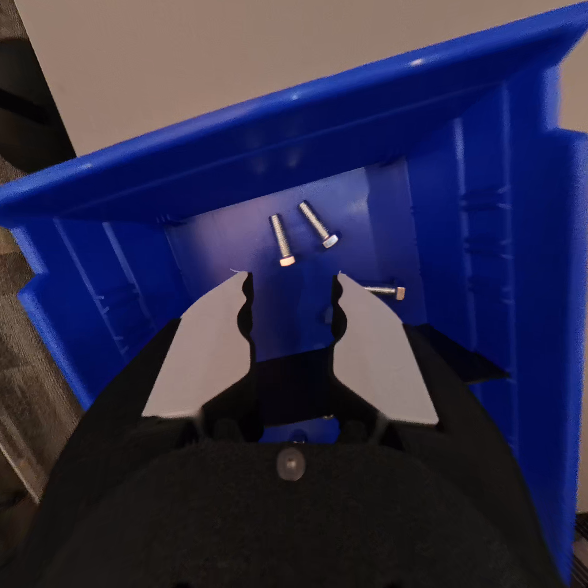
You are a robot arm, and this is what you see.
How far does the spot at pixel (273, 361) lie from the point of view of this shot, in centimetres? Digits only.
21.2
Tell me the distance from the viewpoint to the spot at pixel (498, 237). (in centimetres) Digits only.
11.8
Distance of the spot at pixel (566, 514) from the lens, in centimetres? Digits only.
12.7
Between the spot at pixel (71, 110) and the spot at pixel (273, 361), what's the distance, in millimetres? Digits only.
231
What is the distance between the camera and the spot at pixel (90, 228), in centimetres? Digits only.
12.8
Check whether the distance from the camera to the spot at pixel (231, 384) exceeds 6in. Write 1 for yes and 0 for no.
0
